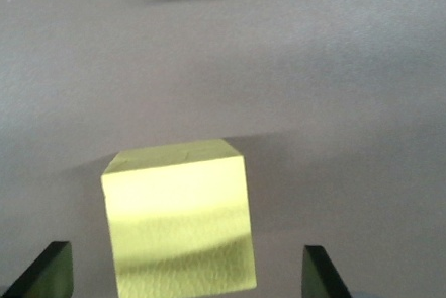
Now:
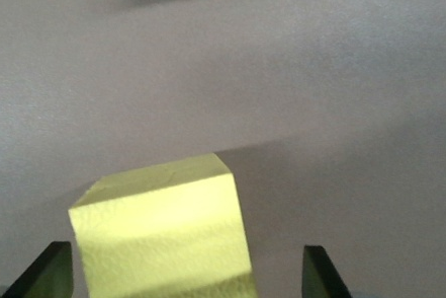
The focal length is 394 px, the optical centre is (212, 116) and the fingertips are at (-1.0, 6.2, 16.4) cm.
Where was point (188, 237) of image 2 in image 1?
[200, 207]
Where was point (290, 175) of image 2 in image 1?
[287, 164]
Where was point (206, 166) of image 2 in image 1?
[217, 149]
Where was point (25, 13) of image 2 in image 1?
out of view
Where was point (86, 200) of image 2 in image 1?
[112, 169]
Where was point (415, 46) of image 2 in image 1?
[407, 60]
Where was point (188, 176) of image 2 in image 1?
[203, 156]
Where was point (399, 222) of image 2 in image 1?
[378, 214]
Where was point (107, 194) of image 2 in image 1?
[131, 165]
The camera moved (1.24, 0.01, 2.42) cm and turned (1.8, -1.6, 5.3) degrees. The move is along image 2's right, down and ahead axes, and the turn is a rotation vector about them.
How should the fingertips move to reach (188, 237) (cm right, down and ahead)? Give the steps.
Same point in image 1: (200, 207)
Lens distortion: small
Without the rotation = (200, 207) rotated by (-1.8, 1.6, -5.3) degrees = (220, 220)
Shift in x = 220 − 188 = 32 px
Pixels from centre = 220 − 212 = 8 px
Depth = (focal length × move right − pixels from centre × move ahead) ÷ shift = (394 × 1.24 − 8 × 2.42) ÷ 32 = (488.56 − 19.36) ÷ 32 = 469.2 ÷ 32 = 14.7 cm
Right of the camera = (x − centre x) × depth ÷ focal length = (188 − 212) × 14.7 ÷ 394 = -0.9 cm
Down from the camera = (y − centre y) × depth ÷ focal length = (237 − 116) × 14.7 ÷ 394 = 4.5 cm
From the fingertips = (right, down, depth) − fingertips = (-0.9, 4.5, 14.7) − (-1.0, 6.2, 16.4) = (0.1, -1.7, -1.7) cm
Would closing now pinch that exact spot? no
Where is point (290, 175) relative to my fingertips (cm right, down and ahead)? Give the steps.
Same point in image 1: (287, 164)
Lens distortion: small, but the shift is too small to rely on once the turn is undone
Depth by eye ≈ 21.0 cm
Right of the camera = (x − centre x) × depth ÷ focal length = (290 − 212) × 21.0 ÷ 394 = 4.2 cm
Down from the camera = (y − centre y) × depth ÷ focal length = (175 − 116) × 21.0 ÷ 394 = 3.1 cm
From the fingertips = (right, down, depth) − fingertips = (4.2, 3.1, 21.0) − (-1.0, 6.2, 16.4) = (5.2, -3.1, 4.6) cm
Would closing now pinch that exact spot? no
